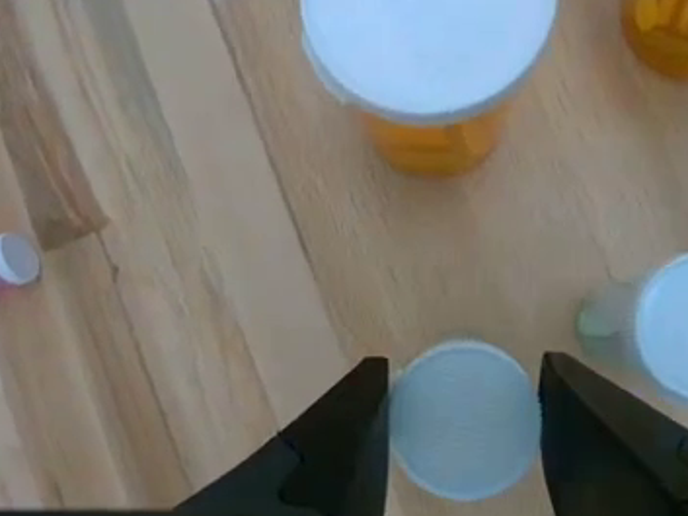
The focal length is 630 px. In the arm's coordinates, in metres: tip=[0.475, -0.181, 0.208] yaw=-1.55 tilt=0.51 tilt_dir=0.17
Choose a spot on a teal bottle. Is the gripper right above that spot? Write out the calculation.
Teal bottle: pixel (460, 417)
Going straight down, the gripper lands at: (462, 382)
Offset right in the picture ~ -0.001 m
Offset up in the picture ~ -0.006 m
Picture right, in the arm's axes = (cos(yaw), sin(yaw)) = (cos(-1.55), sin(-1.55)) = (0.021, -1.000)
Picture up, in the arm's axes = (-sin(yaw), cos(yaw)) = (1.000, 0.021)
Move = offset right * picture right + offset up * picture up = -0.001 * (0.021, -1.000) + (-0.006) * (1.000, 0.021) = (-0.006, 0.001) m
Target = tip + move = (0.475, -0.181) + (-0.006, 0.001) = (0.469, -0.180) m
Length of the move = sqrt((-0.006)**2 + 0.001**2) = 0.006 m
Lined up (within 0.02 m)? 0.006 < 0.02, so yes
